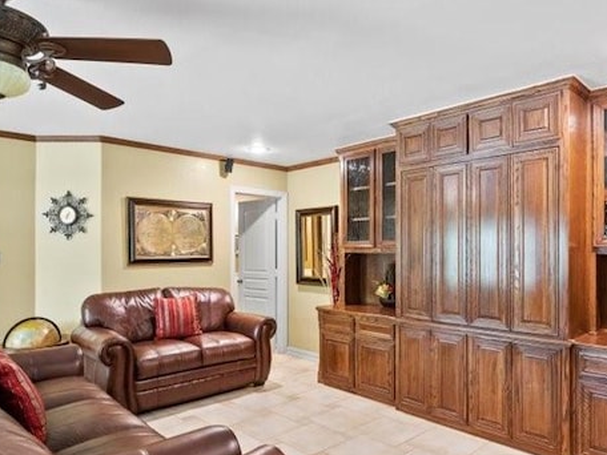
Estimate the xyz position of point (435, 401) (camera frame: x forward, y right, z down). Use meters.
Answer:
(3.44, 1.03, 1.35)

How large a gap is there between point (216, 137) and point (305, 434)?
9.36ft

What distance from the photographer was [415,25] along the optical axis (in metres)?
2.26

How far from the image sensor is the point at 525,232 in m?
2.99

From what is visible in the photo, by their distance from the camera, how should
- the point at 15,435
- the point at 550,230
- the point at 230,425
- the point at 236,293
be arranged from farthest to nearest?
the point at 236,293 → the point at 230,425 → the point at 550,230 → the point at 15,435

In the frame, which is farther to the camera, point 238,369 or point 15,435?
point 238,369

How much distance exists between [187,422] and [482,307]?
2.45 meters

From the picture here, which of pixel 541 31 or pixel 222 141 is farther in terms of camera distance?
pixel 222 141

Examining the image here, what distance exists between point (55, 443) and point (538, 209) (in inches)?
118

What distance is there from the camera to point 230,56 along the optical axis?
8.76ft

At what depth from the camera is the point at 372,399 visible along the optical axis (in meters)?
4.02

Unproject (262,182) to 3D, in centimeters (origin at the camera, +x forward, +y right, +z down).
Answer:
(580, -50, -55)

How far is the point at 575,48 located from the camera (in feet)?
7.99

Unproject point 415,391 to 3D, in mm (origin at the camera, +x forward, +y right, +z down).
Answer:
(3598, 914, 1335)

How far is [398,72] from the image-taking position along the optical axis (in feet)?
9.29

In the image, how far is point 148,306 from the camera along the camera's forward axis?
442cm

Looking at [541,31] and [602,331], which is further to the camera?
[602,331]

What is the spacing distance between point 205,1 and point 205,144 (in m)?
2.84

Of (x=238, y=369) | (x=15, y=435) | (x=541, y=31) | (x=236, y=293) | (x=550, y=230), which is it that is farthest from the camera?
(x=236, y=293)

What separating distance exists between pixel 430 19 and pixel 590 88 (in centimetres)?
151

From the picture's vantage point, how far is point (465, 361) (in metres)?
3.26

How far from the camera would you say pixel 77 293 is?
454 centimetres

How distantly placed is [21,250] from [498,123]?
14.3 ft
